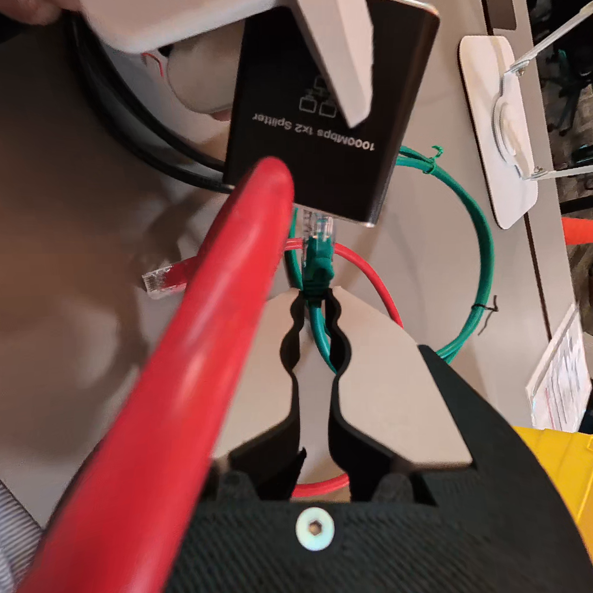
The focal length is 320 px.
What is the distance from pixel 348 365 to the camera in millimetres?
88

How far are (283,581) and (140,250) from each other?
152 millimetres

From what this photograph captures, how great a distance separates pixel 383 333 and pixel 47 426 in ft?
0.467

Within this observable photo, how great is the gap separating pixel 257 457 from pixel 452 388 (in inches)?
2.02

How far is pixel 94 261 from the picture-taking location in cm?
15.0

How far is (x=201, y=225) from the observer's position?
179mm

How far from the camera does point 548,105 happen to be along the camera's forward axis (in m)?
2.683

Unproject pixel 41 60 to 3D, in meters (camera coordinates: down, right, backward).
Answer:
(-0.099, -0.106, -0.145)

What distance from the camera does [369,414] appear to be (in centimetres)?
7.2

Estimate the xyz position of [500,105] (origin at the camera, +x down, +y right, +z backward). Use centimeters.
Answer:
(-24.1, 26.0, -39.6)

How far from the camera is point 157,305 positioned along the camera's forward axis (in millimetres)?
164

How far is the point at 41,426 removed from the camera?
136mm

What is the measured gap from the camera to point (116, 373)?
0.152 metres

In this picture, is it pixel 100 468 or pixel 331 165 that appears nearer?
pixel 100 468

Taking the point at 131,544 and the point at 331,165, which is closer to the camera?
the point at 131,544

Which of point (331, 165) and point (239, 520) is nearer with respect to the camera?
point (239, 520)

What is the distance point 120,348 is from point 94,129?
0.330 ft

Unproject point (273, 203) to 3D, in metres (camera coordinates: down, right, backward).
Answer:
(-0.020, -0.005, -0.068)

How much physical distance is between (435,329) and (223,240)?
11.54 inches

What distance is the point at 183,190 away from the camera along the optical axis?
175 millimetres
